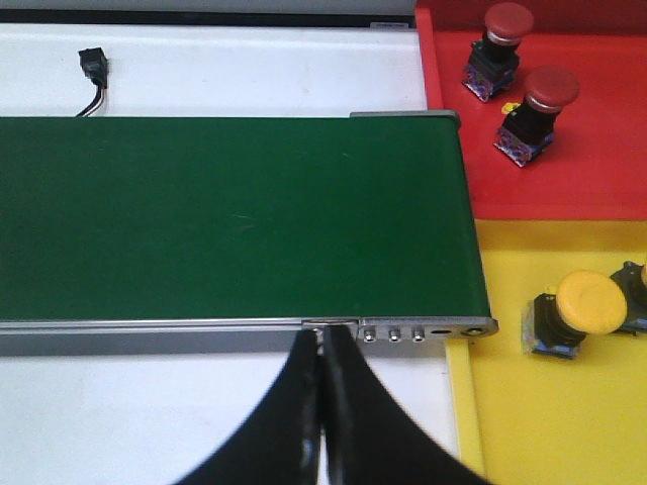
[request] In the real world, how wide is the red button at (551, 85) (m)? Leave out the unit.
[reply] 0.036
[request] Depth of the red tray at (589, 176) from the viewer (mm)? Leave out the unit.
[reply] 411
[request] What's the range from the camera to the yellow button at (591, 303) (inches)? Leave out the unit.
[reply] 11.1
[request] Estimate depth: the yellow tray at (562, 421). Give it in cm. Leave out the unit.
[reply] 32.3
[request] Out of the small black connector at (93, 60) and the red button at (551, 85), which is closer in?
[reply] red button
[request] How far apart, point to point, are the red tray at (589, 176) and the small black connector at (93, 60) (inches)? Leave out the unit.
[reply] 17.4
